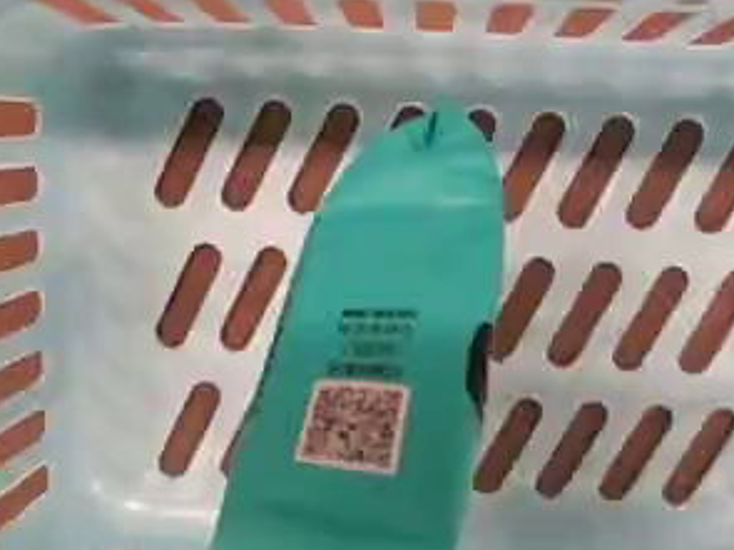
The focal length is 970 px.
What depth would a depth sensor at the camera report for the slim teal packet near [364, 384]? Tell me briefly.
Roughly 0.138 metres.
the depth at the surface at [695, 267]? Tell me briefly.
The depth is 0.309 metres.
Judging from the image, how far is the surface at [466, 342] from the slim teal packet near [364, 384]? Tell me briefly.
It's about 0.016 metres.
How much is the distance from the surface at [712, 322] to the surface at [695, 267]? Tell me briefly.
0.019 metres or so.
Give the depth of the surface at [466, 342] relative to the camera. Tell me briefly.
Maybe 0.139 metres.
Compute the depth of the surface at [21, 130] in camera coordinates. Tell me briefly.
The depth is 0.286 metres.
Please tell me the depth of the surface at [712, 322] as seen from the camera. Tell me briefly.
About 0.311 metres from the camera.
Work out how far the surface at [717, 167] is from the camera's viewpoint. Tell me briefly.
The depth is 0.303 metres.
